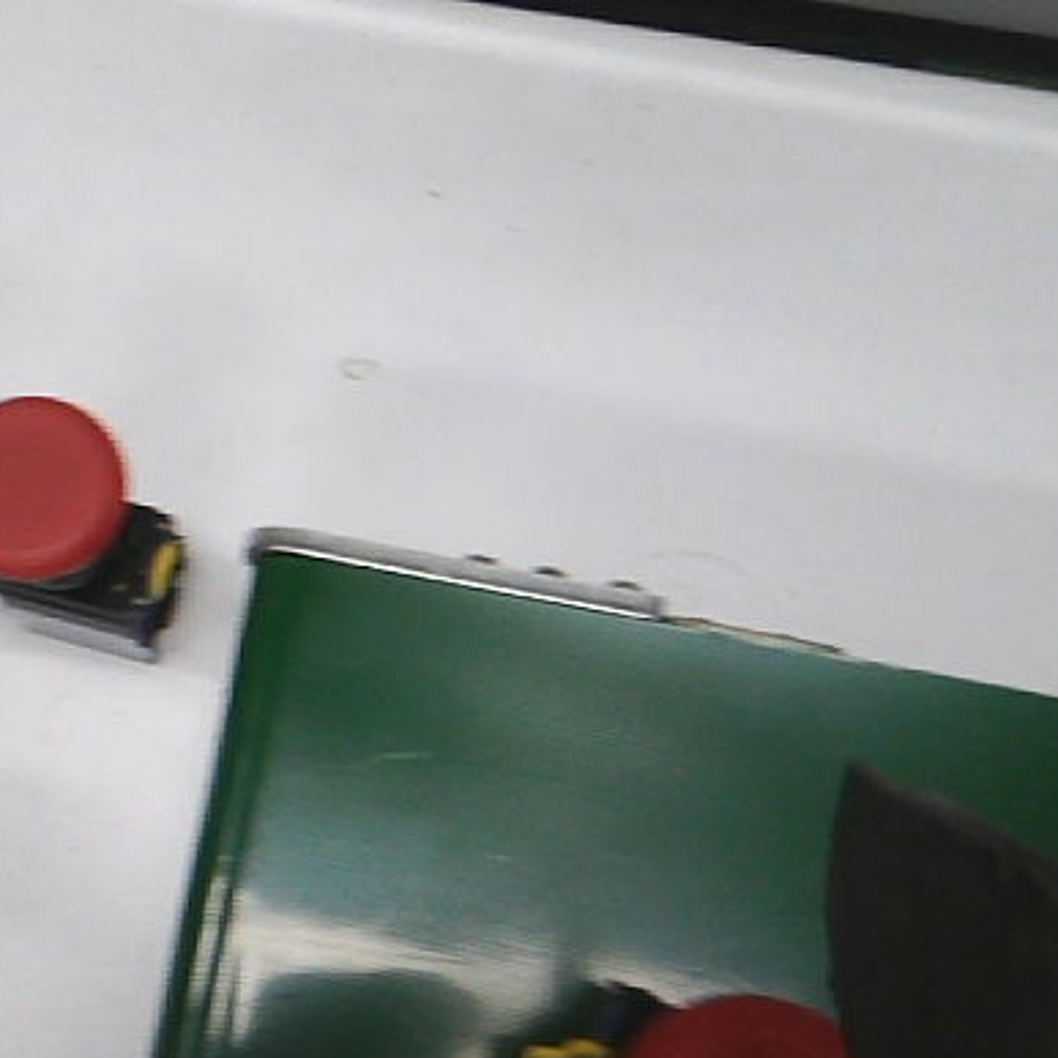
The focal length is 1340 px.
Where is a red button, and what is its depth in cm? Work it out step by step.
Pixel: (34, 479)
Opposite edges: (30, 397), (30, 580)
Size in pixels = 580 - 397 = 183 px
Physical size ≈ 3.7 cm
Distance = focal length × physical size / size in pixels = 1340 × 3.7 / 183 = 27.1 cm
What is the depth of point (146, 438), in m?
0.34
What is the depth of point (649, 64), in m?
0.37
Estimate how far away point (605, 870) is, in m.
0.24
